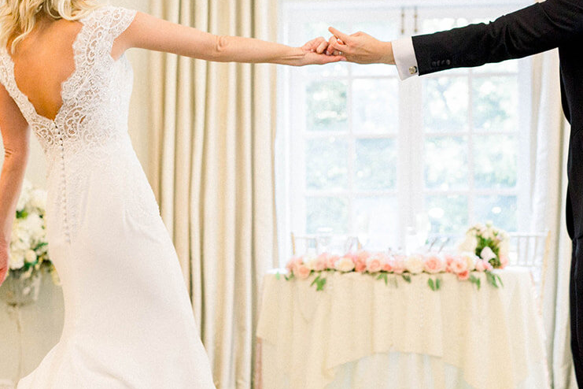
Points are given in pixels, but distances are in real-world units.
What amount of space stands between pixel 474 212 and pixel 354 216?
761 millimetres

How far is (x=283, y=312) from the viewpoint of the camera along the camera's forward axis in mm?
5077

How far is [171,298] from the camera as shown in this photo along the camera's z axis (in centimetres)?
274

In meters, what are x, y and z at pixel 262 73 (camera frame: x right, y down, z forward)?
(-0.18, -0.74, 6.60)

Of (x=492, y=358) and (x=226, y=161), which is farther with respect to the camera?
(x=226, y=161)

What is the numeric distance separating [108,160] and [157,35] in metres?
0.34

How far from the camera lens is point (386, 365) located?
16.2 feet

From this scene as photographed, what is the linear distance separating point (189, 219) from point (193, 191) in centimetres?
17

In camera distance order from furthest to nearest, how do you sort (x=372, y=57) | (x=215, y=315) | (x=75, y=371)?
(x=215, y=315) → (x=372, y=57) → (x=75, y=371)

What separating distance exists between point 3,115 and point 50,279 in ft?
12.7

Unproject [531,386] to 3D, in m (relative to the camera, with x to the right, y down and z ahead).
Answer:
(1.13, 0.91, 5.08)

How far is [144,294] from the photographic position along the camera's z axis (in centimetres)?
270

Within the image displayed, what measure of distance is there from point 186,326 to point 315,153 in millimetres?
4312

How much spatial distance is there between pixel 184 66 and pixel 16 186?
3.67m

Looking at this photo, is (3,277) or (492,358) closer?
(3,277)

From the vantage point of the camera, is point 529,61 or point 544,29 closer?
point 544,29

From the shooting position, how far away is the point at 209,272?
6515 millimetres

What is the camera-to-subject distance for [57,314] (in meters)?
6.70

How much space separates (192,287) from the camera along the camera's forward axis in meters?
6.51

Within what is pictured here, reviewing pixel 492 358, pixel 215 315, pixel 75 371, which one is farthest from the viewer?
pixel 215 315

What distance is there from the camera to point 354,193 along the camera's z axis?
6.95 m

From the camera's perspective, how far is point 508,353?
194 inches

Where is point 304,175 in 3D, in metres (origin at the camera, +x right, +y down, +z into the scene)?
(0.09, -0.12, 7.00)
